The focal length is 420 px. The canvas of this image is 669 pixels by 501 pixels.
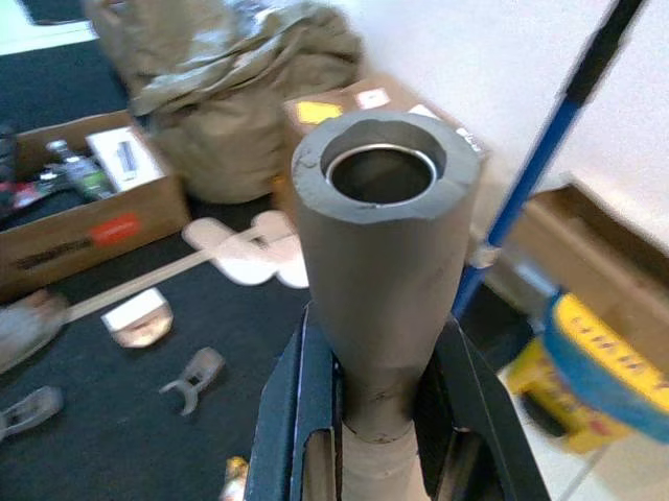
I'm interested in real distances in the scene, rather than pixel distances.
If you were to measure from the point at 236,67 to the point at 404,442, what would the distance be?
3.017 ft

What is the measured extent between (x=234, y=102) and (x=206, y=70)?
8.3 cm

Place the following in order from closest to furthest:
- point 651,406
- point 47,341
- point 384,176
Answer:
point 384,176 → point 651,406 → point 47,341

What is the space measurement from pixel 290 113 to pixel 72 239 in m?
0.531

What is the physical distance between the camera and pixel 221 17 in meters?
0.945

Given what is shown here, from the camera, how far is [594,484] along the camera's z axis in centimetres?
77.3

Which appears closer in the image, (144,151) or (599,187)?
(599,187)

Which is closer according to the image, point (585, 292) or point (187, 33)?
point (585, 292)

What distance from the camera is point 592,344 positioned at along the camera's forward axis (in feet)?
2.151

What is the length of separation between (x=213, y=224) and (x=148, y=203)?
17.0 centimetres

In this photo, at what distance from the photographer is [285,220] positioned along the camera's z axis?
3.568 ft

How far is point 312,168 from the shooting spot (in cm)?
6.5

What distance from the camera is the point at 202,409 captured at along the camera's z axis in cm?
78.3

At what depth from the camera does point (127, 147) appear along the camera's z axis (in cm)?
104.8

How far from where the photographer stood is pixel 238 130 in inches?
36.80

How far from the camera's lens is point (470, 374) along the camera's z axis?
0.238 ft

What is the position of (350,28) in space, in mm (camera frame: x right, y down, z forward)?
(43, -533, 1050)

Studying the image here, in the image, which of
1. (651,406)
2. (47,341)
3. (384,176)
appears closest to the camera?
(384,176)

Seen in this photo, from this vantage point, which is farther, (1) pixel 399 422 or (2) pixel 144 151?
(2) pixel 144 151

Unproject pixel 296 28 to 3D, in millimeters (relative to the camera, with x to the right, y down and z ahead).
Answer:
(-79, -457, 900)

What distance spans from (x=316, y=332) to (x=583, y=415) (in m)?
0.849

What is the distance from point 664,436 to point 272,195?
2.989 feet

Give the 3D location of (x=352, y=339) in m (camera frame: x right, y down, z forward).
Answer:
(0.003, 0.015, 0.065)
